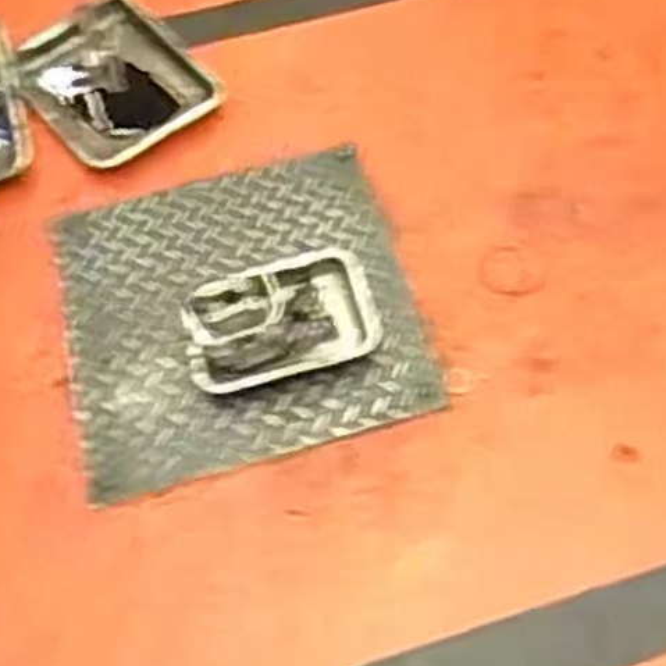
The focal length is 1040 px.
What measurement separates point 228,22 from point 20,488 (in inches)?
39.76

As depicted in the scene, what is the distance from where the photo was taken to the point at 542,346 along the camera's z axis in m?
1.515

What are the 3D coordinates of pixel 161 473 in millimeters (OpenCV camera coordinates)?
(-235, 192, 1481)

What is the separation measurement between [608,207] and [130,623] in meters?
0.942

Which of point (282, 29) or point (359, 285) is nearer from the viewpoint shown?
point (359, 285)

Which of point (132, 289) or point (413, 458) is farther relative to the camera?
point (132, 289)

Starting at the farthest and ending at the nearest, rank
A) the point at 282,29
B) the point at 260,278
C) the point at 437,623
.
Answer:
1. the point at 282,29
2. the point at 260,278
3. the point at 437,623

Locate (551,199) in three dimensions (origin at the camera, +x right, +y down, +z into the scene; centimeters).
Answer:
(36.3, -22.2, 169.1)

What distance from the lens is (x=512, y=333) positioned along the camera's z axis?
153.0 cm

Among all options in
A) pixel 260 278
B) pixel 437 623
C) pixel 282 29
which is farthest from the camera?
pixel 282 29

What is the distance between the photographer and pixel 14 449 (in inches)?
59.75

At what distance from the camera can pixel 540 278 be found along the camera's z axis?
159.9cm

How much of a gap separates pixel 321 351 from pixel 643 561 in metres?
0.535

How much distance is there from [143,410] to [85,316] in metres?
0.205

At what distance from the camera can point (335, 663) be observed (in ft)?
4.444

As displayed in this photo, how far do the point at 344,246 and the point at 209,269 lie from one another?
21.3 cm

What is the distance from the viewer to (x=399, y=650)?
4.413ft

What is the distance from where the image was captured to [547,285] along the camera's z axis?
1578mm

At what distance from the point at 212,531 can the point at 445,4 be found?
1.070 metres

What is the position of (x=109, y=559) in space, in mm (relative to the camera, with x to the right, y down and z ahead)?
(-296, 300, 1440)

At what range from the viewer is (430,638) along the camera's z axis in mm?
1350

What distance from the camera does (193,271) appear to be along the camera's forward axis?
1.636 meters

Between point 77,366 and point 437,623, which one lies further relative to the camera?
point 77,366
